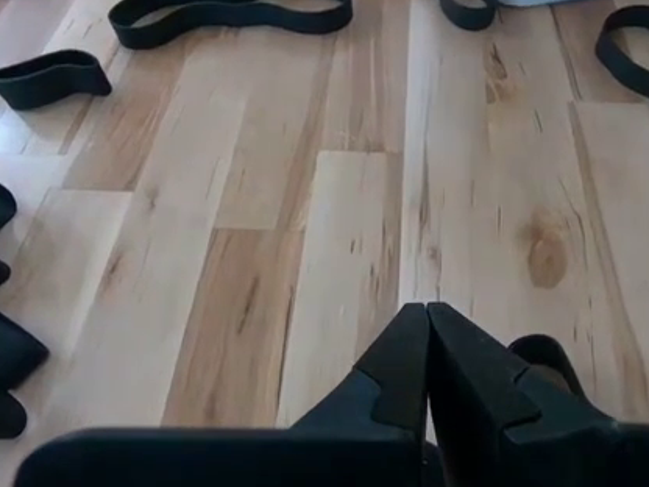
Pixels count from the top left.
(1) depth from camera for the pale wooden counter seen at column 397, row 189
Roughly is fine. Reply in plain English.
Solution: From the lens, the pale wooden counter seen at column 397, row 189 is about 24 centimetres away.
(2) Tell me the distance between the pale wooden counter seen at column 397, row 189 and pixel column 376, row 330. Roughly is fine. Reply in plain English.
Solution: The segment joining the pale wooden counter seen at column 397, row 189 and pixel column 376, row 330 has a length of 7 centimetres.
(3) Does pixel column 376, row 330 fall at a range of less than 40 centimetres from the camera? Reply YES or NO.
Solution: YES.
